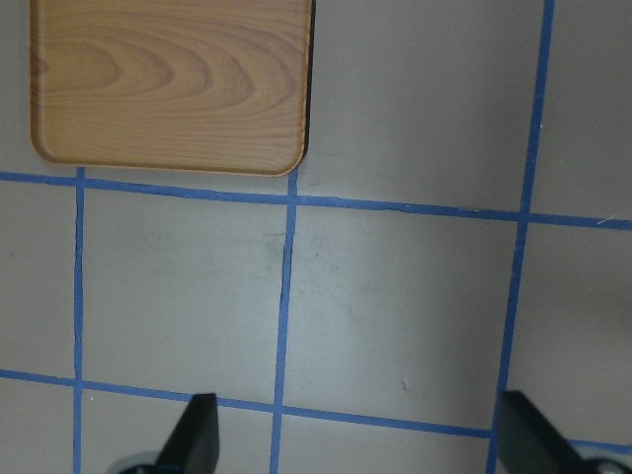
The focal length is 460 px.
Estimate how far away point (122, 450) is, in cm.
54.4
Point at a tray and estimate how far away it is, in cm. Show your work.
Location: (169, 80)
Edges: (30, 87), (309, 87)
Apparent size = 309 - 30 = 279 px
Real size ≈ 31.1 cm
Depth = focal length * real size / apparent size = 460 * 31.1 / 279 = 51.3 cm
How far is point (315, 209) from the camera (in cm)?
48.9
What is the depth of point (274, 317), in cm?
50.7
